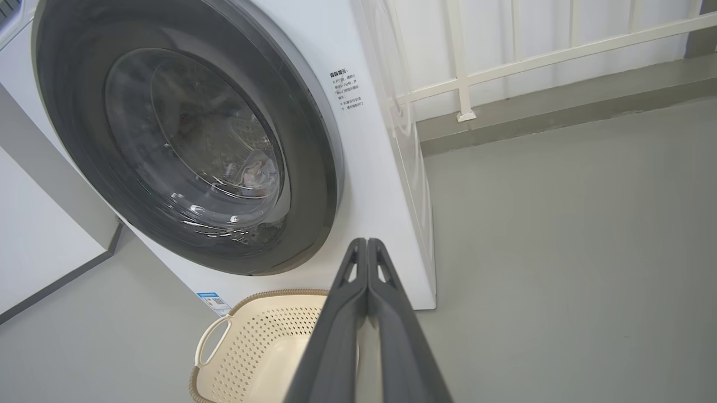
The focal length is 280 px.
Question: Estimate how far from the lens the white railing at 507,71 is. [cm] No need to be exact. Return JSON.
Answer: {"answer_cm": 96}

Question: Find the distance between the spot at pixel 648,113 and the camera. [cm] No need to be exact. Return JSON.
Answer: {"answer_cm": 88}

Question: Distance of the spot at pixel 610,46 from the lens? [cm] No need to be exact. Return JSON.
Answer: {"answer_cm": 87}

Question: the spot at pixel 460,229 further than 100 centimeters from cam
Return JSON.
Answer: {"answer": false}

